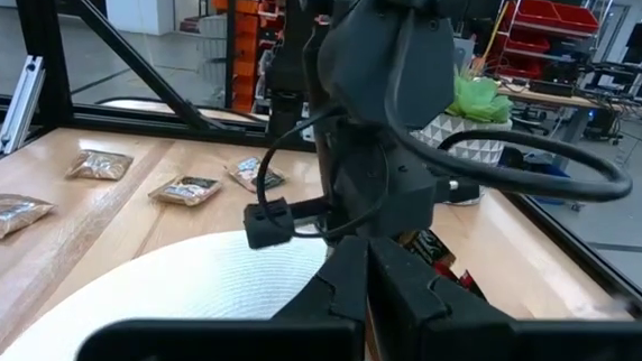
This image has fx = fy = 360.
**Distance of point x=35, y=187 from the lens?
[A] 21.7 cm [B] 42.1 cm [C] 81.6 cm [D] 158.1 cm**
[B] 42.1 cm

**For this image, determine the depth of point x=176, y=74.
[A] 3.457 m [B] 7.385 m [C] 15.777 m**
[A] 3.457 m

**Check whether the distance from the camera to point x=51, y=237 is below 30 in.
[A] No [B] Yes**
[B] Yes

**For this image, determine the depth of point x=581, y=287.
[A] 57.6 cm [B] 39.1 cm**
[B] 39.1 cm

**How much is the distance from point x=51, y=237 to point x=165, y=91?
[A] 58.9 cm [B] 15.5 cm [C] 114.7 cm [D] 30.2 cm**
[D] 30.2 cm

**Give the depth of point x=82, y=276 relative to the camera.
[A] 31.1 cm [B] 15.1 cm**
[A] 31.1 cm

